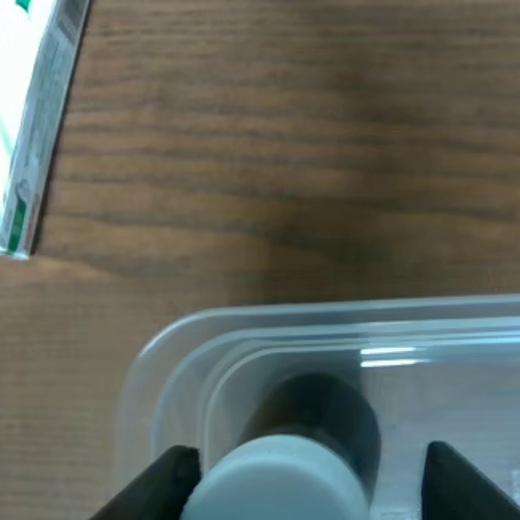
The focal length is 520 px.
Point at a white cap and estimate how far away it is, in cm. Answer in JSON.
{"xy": [273, 519], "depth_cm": 7.4}
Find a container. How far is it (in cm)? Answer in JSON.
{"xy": [464, 364], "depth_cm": 18.9}
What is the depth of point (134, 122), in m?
0.211
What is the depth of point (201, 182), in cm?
20.5
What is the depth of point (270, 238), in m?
0.200
